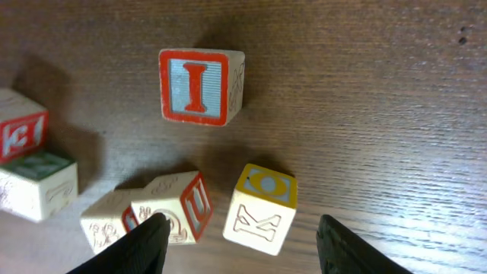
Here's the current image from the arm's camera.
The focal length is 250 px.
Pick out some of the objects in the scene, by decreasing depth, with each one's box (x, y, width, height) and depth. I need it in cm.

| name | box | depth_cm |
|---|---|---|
| wooden alphabet block | [0, 88, 48, 76] | 14.7 |
| wooden alphabet block | [0, 151, 78, 71] | 14.5 |
| wooden alphabet block | [81, 189, 61, 65] | 13.9 |
| wooden alphabet block | [132, 171, 81, 73] | 12.8 |
| wooden alphabet block | [223, 164, 75, 92] | 11.4 |
| wooden alphabet block | [160, 49, 85, 77] | 10.1 |

